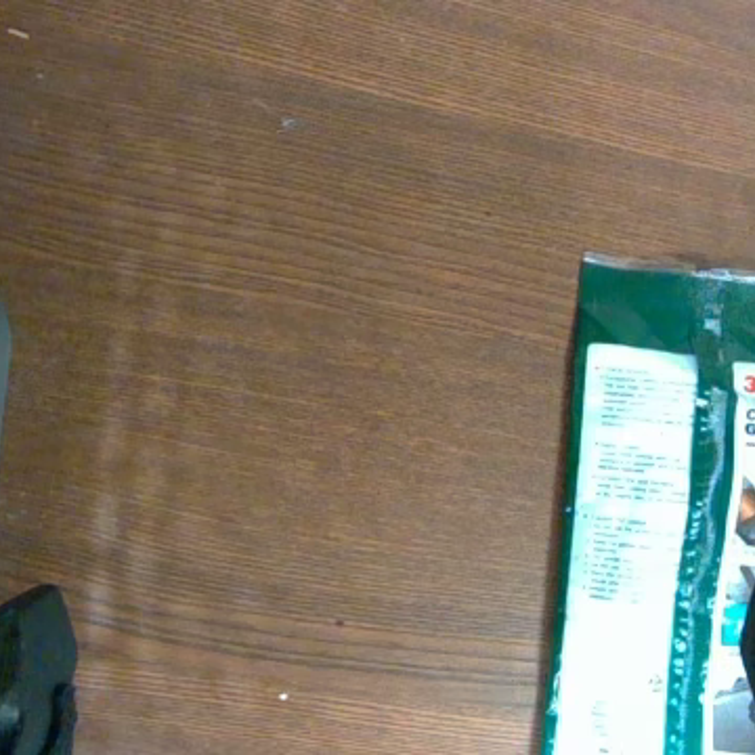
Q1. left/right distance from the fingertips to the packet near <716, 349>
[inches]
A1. right by 5.8 inches

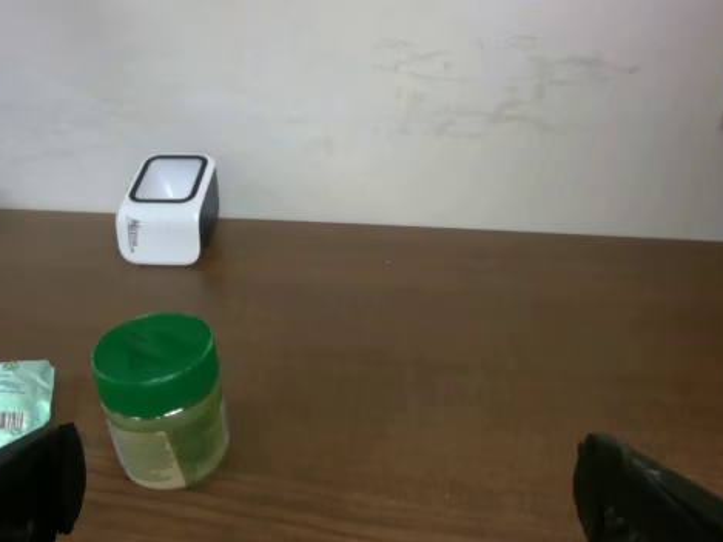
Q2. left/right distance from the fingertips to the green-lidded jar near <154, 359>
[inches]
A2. left by 3.4 inches

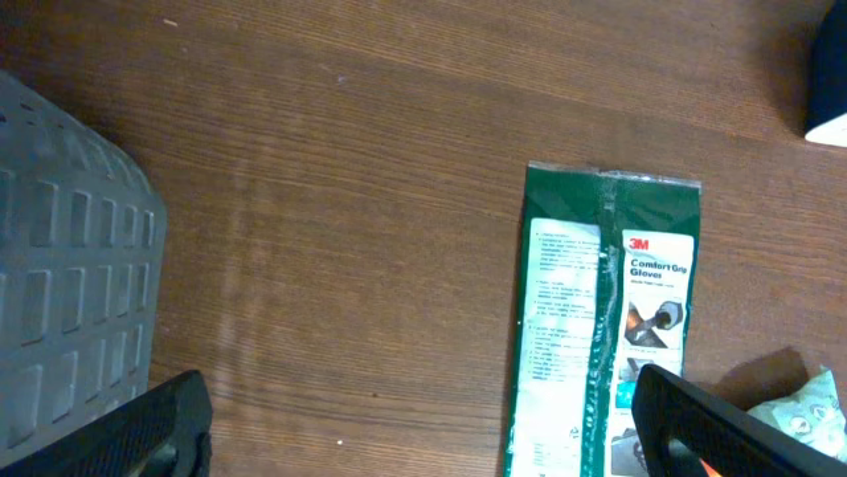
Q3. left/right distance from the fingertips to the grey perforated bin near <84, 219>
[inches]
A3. left by 6.4 inches

